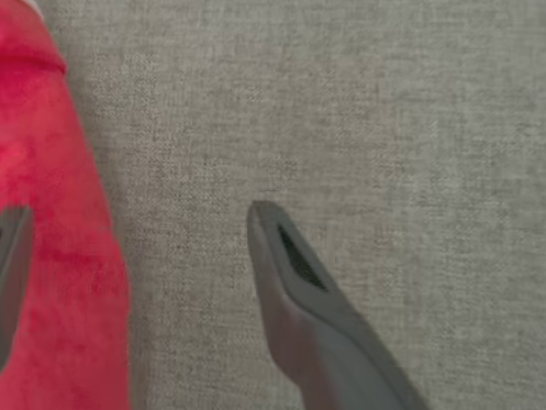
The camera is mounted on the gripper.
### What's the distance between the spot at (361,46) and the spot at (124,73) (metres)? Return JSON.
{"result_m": 0.065}

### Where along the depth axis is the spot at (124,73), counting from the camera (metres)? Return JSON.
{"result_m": 0.150}

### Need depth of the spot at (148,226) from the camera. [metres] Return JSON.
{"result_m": 0.142}

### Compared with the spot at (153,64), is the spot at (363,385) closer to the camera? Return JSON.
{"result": true}

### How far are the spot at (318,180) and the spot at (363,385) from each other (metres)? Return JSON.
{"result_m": 0.074}

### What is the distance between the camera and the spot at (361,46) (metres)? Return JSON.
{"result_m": 0.149}

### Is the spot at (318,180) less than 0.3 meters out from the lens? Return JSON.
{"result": true}

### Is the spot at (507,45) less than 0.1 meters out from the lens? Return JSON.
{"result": false}

